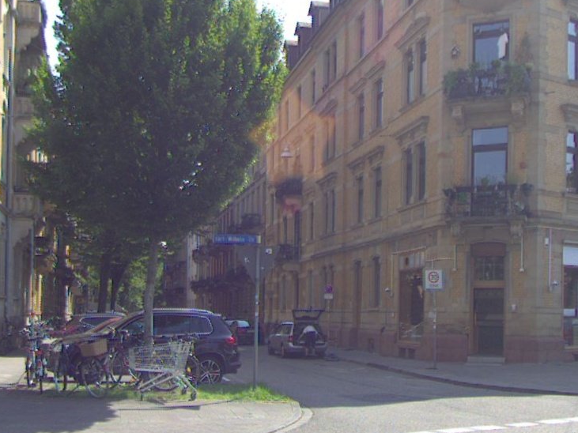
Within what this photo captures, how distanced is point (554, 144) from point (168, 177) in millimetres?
16769

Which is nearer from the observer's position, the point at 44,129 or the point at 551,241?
the point at 44,129

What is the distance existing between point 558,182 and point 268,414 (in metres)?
18.0

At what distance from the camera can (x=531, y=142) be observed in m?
25.8

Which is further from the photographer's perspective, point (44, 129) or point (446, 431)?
point (44, 129)

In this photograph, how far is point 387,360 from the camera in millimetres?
24623

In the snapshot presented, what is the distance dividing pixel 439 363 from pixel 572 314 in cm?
666

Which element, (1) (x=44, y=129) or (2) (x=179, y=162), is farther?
(1) (x=44, y=129)

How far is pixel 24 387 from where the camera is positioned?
12572 mm

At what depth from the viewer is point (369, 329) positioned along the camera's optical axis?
32.1 metres

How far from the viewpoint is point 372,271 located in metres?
33.6

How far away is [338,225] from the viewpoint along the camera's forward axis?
122 ft

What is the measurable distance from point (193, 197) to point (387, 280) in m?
17.3

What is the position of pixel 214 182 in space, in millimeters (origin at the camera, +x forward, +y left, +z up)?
(14281, 1378, 576)

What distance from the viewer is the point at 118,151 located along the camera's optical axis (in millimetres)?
13161

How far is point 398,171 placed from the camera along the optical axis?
30.3 metres

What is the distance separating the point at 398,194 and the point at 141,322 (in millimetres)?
17309

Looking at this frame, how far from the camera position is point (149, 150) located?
13184 mm

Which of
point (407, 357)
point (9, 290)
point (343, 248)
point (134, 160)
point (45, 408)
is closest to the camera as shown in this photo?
point (45, 408)

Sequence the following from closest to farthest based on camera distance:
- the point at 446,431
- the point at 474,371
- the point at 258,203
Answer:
the point at 446,431, the point at 474,371, the point at 258,203

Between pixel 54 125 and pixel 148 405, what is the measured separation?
5.42 m

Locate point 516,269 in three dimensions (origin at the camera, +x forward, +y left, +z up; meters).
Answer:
(25.46, -7.26, -1.68)

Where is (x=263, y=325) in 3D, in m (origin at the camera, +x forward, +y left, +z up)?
(52.54, 1.74, -7.10)
